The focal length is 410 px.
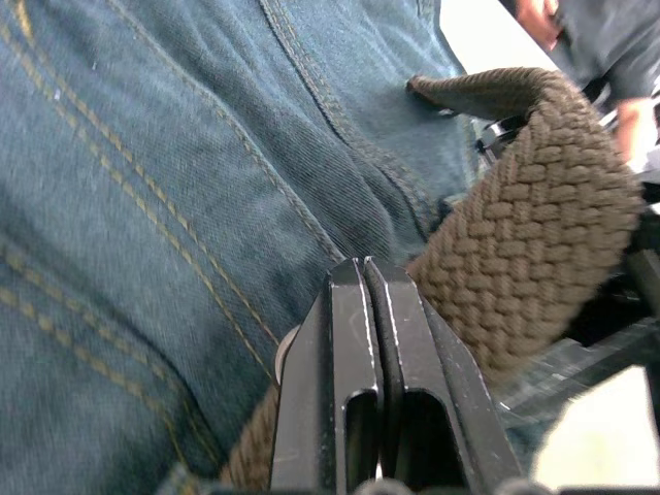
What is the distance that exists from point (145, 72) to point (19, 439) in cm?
9.6

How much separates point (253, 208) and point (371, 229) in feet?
0.13

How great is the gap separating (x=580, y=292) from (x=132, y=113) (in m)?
0.12

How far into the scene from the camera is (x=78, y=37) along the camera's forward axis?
111mm

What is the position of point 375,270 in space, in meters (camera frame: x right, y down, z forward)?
(0.009, 0.005, 0.079)

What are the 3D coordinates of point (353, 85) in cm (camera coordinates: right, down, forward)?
(1.1, -7.4, 18.7)

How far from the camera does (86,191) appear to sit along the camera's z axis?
0.09 m

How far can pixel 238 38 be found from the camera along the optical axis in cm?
14.6

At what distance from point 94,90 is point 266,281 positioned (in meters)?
0.07

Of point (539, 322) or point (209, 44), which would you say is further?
point (209, 44)

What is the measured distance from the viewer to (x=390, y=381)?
6.2 cm

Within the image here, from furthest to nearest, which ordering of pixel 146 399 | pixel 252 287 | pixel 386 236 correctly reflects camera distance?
pixel 386 236, pixel 252 287, pixel 146 399

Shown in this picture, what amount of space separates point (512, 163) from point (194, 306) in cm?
8.0

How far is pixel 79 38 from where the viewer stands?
11.1 cm

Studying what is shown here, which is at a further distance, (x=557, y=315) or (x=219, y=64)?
(x=219, y=64)

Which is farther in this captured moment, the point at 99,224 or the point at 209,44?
the point at 209,44

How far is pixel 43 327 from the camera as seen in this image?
80mm

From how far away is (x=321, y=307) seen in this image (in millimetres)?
73

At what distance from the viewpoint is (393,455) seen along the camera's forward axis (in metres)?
0.07

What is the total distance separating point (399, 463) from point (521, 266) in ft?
0.17

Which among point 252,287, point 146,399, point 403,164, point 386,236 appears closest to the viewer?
point 146,399

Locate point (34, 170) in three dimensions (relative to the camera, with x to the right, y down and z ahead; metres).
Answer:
(-0.065, -0.017, 0.089)

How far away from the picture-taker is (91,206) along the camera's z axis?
9.3 cm
